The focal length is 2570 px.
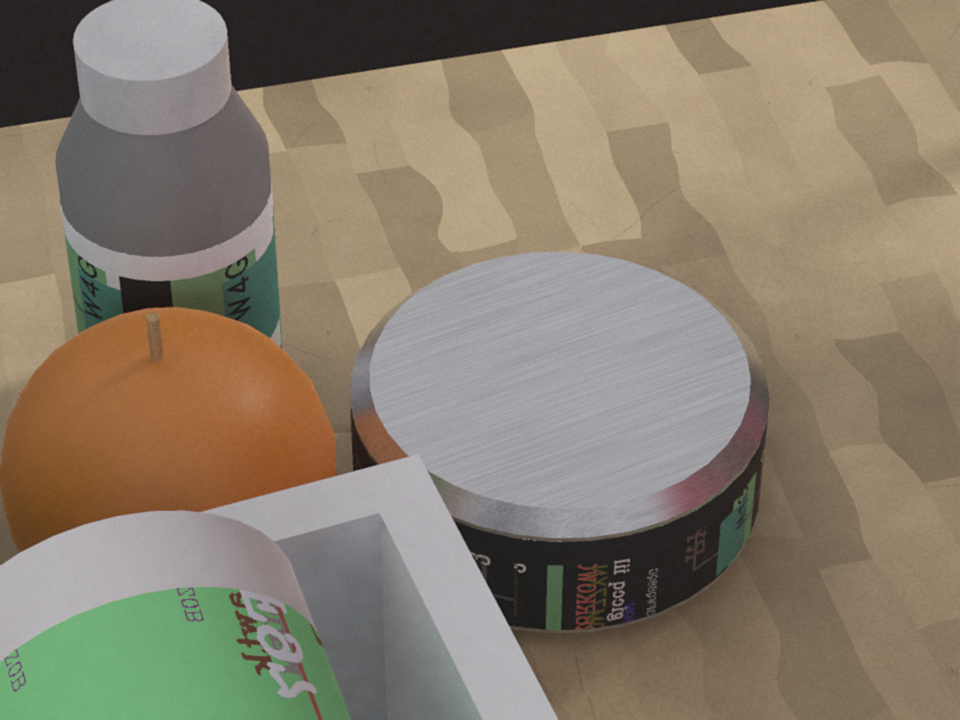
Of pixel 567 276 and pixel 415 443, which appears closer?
pixel 415 443

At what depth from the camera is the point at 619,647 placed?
51.1 centimetres

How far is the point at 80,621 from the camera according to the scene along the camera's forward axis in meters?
0.37

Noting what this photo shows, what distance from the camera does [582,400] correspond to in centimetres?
51.3

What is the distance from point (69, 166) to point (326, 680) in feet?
0.56

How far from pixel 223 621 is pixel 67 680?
24mm

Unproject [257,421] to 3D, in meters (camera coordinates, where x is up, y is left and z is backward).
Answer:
(-0.012, 0.042, -0.481)

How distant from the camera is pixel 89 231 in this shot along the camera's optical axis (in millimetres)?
516

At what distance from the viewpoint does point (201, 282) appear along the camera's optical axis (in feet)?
1.71

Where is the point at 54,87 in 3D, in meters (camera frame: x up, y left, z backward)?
(0.087, 0.137, -0.825)

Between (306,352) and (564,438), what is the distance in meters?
0.09

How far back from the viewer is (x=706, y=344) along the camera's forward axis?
0.53m

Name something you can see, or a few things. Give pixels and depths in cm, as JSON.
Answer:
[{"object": "can", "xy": [573, 431], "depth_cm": 50.7}]

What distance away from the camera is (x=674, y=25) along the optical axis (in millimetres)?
672

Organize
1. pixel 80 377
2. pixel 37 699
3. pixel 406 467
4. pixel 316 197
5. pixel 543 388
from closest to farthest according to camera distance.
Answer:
pixel 37 699 < pixel 406 467 < pixel 80 377 < pixel 543 388 < pixel 316 197

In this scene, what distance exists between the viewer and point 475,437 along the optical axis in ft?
1.66

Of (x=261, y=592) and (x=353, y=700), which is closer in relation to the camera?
(x=261, y=592)

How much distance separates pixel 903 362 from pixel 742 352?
6.5 centimetres
